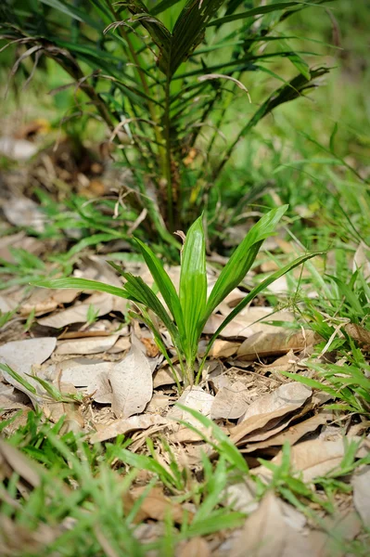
[request] What's the minimum gripper opening that fits around the green leaf near 193,285? (Unit: millimeters) Number only.
[reply] 30
[request] So how far is the green leaf near 193,285 from the clump of grass near 189,291? (Unit: millimeters) Number only.
[reply] 10
[request] Depth of the plant stem near 169,155 from the viewer? (Unit: millimeters) Number only.
[reply] 1021
[request] Need the green leaf near 193,285's length. (Unit: millimeters) Number only.
[reply] 162
[request] Tell me how long the clump of grass near 189,291 is, end to end. (Unit: millimeters) Number only.
[reply] 320
